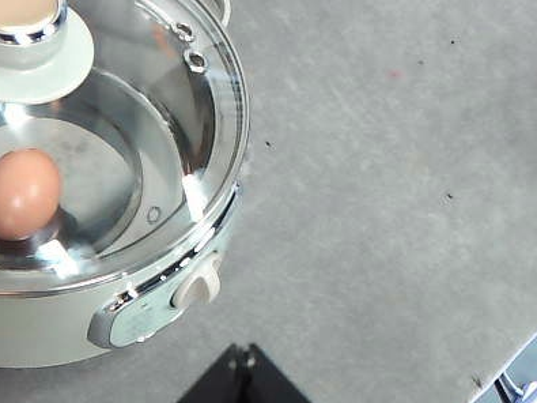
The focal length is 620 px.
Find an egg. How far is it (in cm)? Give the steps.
Pixel: (19, 195)
Edges: (19, 150), (19, 238)
Apparent size = 238 - 150 = 88 px
Real size: about 5.1 cm
Distance = focal length * real size / apparent size = 620 * 5.1 / 88 = 35.9 cm
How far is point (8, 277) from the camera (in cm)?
27.7
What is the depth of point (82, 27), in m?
0.30
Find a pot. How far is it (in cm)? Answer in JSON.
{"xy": [83, 56], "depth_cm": 29.8}
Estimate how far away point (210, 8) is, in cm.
37.1
